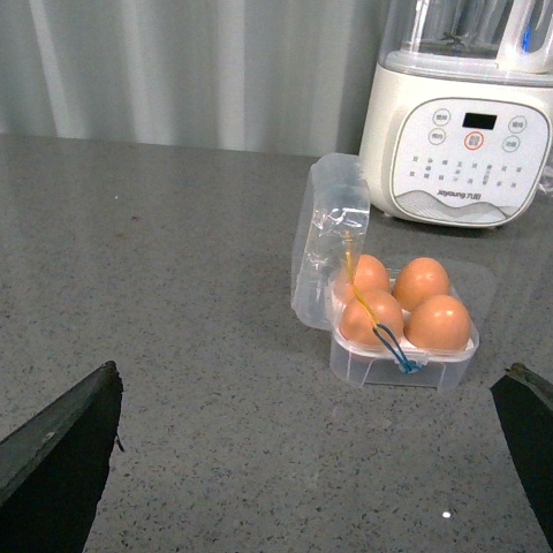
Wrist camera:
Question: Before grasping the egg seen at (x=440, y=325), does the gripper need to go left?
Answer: no

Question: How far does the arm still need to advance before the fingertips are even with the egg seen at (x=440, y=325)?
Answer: approx. 17 centimetres

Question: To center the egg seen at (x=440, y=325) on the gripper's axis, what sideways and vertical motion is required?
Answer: 10 centimetres to the right; 10 centimetres down

